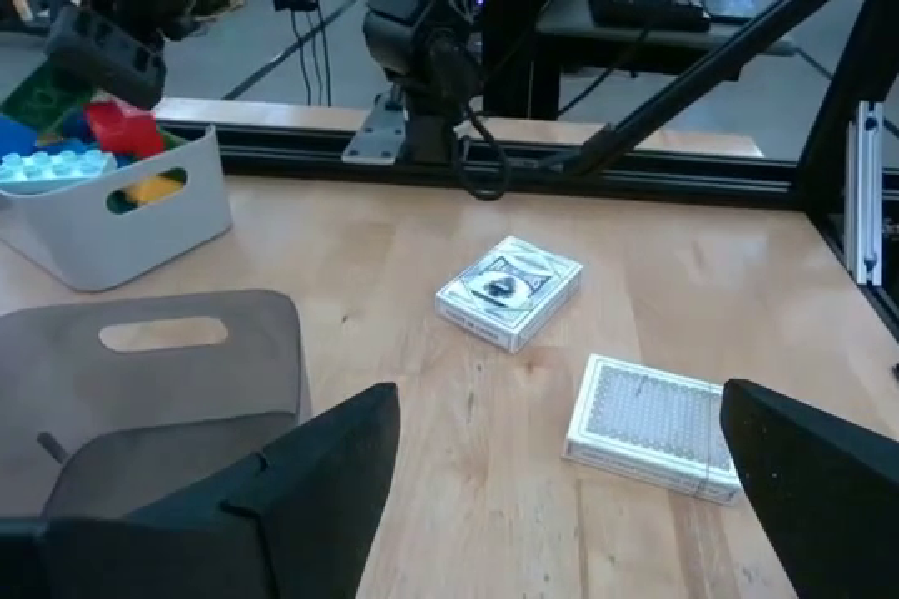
Operator: Is the white bin @ (97, 248) located left of the jaws in this frame?
Robot: yes
Operator: Would the fingertips undershoot the green block @ (54, 92) if the gripper advanced 10 cm?
Robot: yes
Operator: in the photo, which way should the gripper shift sideways to get out of the way of the green block @ (54, 92)?
Robot: right
Operator: Considering only the vertical axis of the image, is the green block @ (54, 92) down or up from the white bin @ (97, 248)?
Robot: up
